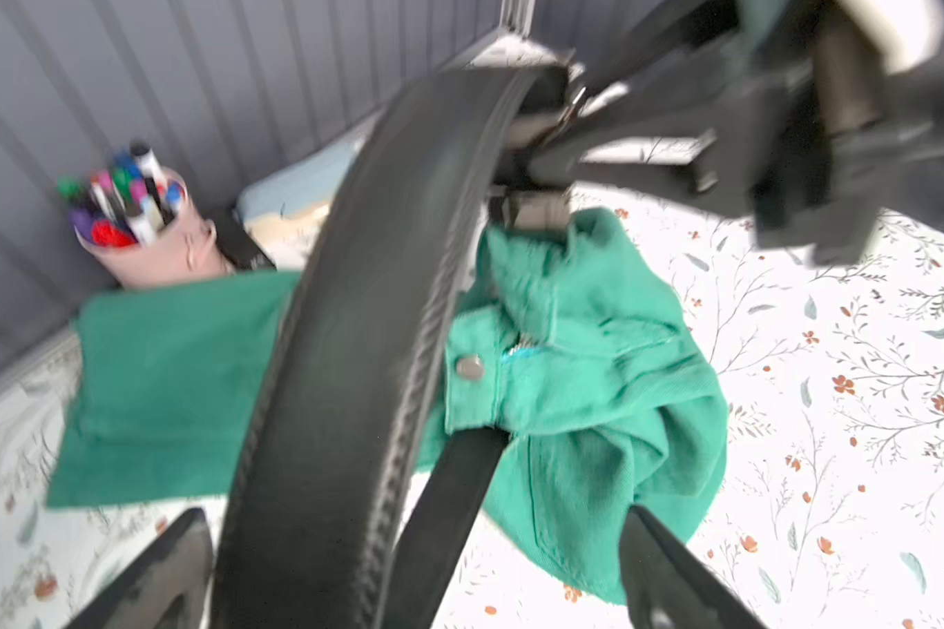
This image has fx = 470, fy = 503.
**Question:** Tell me the sideways offset of the pink pen cup at (183, 257) relative to the end effector. I need it in centimetres.
**Answer:** 20.5 cm to the left

**Question:** How deep is the pink pen cup at (183, 257) relative to the fingertips, in the gripper's pointing direction? I need it in centimetres.
**Answer:** 31.6 cm

